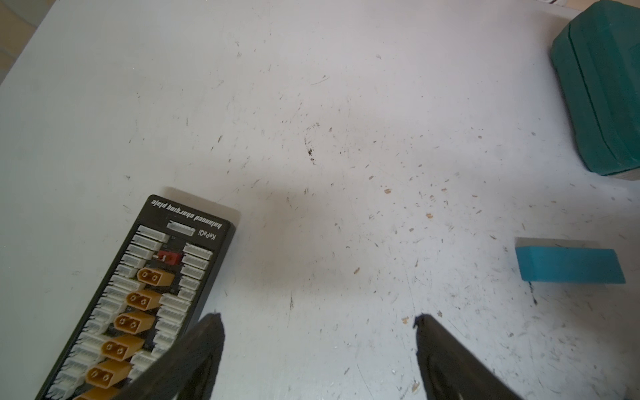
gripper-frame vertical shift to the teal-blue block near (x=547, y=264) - down by 5.4 centimetres
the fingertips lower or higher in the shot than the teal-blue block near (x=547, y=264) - lower
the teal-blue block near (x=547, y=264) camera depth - 20.2 centimetres
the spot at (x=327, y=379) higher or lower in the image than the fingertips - lower
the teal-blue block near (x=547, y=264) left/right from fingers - right by 20.7 centimetres
